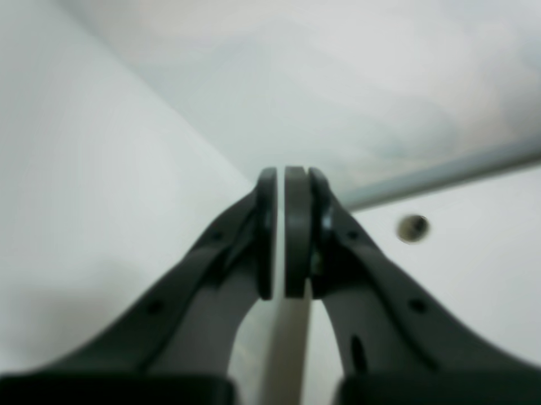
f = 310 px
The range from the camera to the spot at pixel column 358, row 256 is 7.7 cm.
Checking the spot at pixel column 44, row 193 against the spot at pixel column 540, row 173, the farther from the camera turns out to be the spot at pixel column 540, row 173.
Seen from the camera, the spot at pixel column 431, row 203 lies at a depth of 61.0 cm.
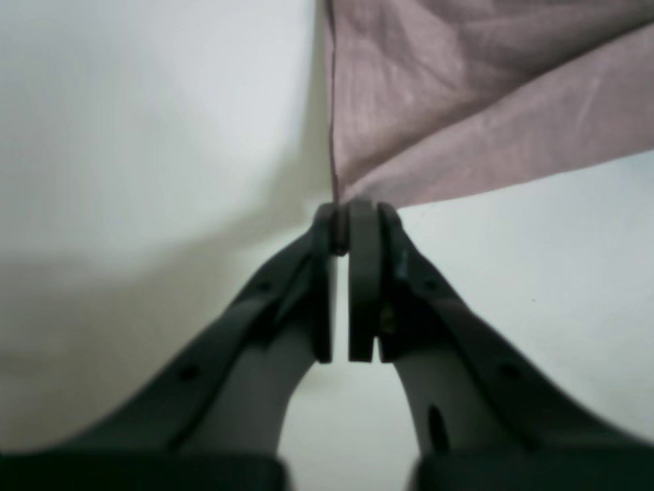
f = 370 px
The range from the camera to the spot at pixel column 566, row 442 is 4.7 cm.
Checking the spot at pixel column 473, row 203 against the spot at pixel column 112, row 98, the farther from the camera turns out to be the spot at pixel column 112, row 98.
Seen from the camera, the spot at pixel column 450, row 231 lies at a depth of 17.6 cm.
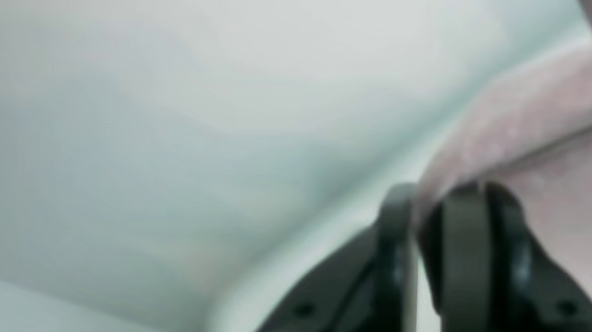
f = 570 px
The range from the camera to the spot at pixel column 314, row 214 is 69.2 cm.
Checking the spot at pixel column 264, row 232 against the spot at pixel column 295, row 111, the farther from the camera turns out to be the spot at pixel column 264, row 232.
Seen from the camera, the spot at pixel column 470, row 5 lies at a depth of 55.6 cm.
